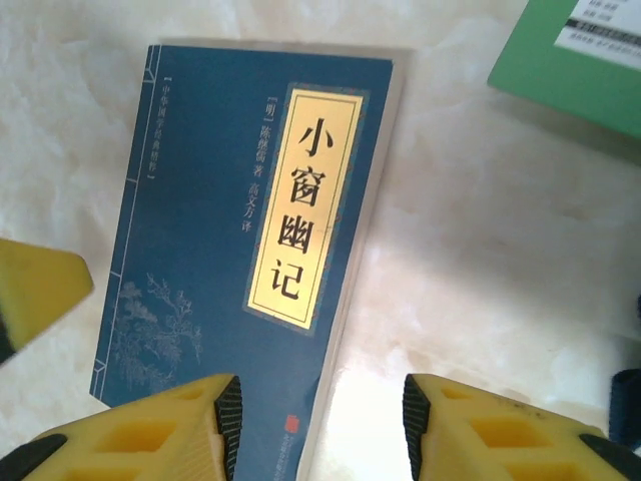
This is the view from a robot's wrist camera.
### Determine whether point (363,34) is located at a distance greater than 12 centimeters from the camera.
A: Yes
B: No
A

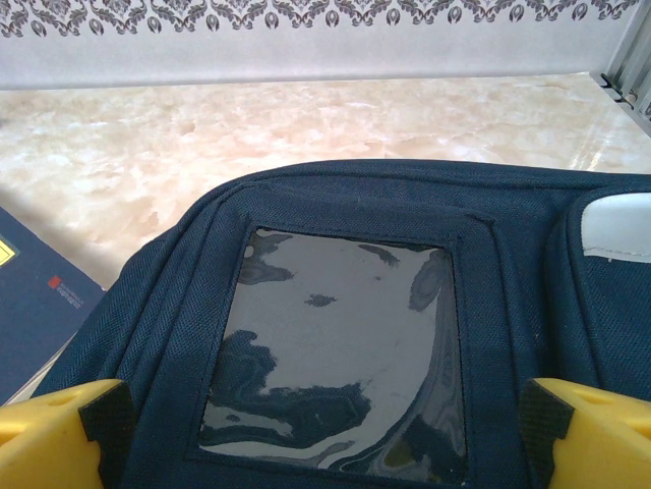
### Determine whether point (30,335) is located at a distance greater than 30 centimeters from the camera.
A: No
B: Yes
A

